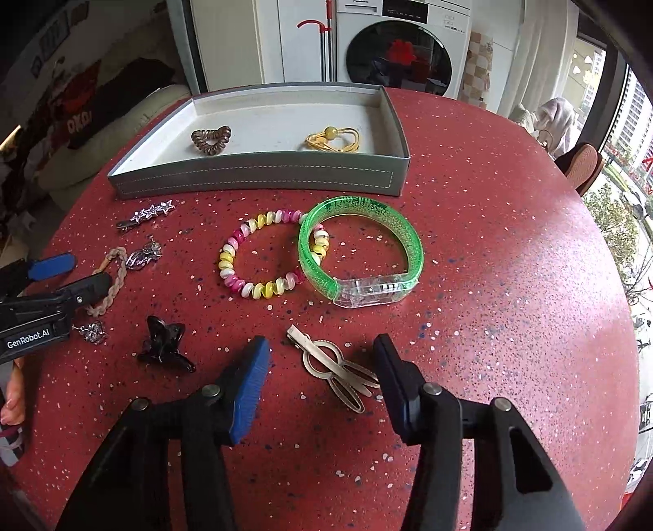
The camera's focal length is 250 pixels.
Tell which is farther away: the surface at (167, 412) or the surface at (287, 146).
the surface at (287, 146)
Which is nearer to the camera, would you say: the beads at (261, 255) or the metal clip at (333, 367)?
the metal clip
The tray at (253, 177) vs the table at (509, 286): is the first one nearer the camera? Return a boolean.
false
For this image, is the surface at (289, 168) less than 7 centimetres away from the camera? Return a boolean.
false
